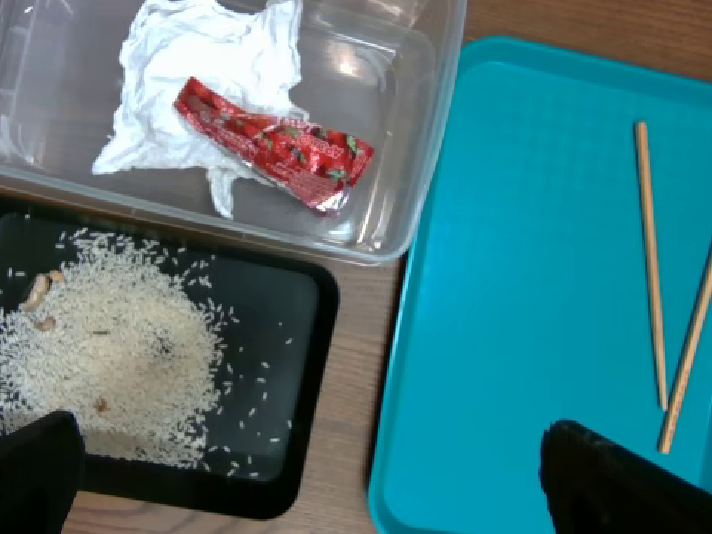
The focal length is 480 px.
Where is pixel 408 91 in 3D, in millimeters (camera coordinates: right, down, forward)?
(41, -138, 384)

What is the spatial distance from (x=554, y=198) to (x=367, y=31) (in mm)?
202

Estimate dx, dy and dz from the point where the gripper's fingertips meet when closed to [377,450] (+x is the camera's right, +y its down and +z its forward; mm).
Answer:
(25, 107, 278)

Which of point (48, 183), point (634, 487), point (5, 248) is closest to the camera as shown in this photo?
point (634, 487)

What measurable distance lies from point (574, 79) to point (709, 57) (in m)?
0.126

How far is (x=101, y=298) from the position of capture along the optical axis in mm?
346

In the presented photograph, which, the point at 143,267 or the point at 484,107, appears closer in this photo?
the point at 143,267

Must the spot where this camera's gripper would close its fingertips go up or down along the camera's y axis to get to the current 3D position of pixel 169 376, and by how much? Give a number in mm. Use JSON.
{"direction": "down", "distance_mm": 49}

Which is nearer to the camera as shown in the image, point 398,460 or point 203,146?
point 203,146

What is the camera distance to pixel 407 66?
384 mm

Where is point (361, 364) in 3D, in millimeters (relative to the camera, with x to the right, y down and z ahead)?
(3, 77, 385)

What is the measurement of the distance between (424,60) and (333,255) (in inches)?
6.61

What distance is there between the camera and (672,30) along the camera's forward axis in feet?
1.415

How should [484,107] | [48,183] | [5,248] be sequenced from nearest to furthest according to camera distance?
[48,183] < [5,248] < [484,107]

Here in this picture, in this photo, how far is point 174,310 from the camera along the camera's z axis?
0.356 metres

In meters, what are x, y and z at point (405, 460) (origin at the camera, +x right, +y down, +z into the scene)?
(0.039, 0.155, 0.390)

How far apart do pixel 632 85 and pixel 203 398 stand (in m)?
0.431

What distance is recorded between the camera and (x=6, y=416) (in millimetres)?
335

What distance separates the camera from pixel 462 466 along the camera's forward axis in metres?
0.398

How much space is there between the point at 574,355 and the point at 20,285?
1.447 feet

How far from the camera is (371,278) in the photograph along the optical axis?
15.23 inches

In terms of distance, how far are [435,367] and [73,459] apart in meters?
0.330

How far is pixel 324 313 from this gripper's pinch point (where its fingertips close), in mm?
279

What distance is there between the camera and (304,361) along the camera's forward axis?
37.5cm

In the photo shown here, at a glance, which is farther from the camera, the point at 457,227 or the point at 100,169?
the point at 457,227

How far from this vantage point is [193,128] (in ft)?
1.048

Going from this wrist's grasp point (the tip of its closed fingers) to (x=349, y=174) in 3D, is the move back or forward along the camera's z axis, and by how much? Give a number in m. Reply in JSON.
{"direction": "forward", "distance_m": 0.240}
